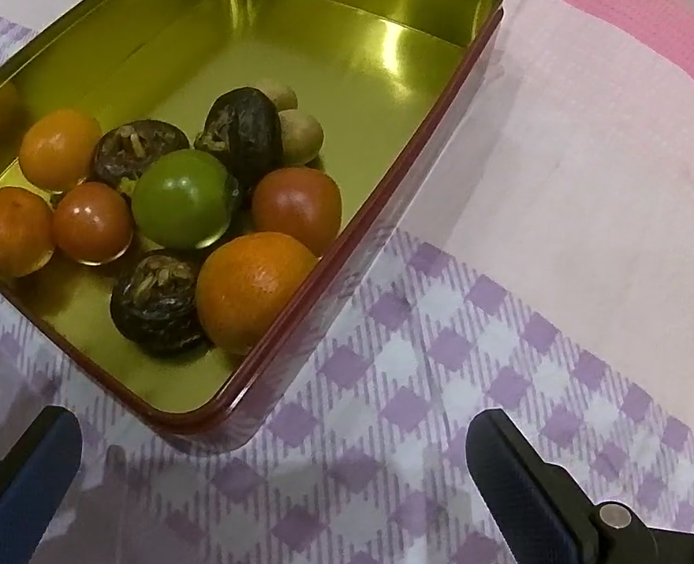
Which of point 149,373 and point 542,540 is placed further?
point 149,373

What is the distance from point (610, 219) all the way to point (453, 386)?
4.46 inches

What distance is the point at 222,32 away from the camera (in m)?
0.241

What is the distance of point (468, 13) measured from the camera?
21.9cm

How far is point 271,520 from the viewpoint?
142 mm

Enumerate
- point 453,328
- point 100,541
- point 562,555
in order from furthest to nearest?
point 453,328 > point 100,541 > point 562,555

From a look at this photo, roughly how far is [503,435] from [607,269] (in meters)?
0.128

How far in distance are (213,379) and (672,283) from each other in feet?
0.663

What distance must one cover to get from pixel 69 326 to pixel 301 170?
0.106 metres

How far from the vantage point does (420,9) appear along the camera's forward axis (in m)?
0.233

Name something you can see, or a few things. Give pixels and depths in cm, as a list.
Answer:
- gold metal tray [349, 8]: 25.3 cm
- green fruit [188, 201]: 15.1 cm

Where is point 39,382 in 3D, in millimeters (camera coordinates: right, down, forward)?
(-114, 39, 154)

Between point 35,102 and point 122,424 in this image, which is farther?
point 35,102

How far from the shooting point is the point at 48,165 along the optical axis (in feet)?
0.551

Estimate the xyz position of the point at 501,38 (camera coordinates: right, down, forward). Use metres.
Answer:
(0.098, -0.144, 0.257)

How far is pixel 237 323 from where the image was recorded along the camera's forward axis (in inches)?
5.22

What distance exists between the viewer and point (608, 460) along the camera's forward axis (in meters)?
0.155

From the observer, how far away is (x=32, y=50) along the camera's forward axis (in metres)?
0.172
